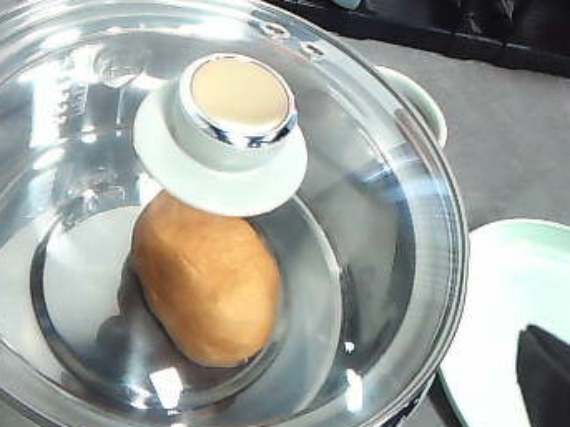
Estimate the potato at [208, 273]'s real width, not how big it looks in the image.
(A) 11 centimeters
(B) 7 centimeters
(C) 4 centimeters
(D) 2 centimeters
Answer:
(B) 7 centimeters
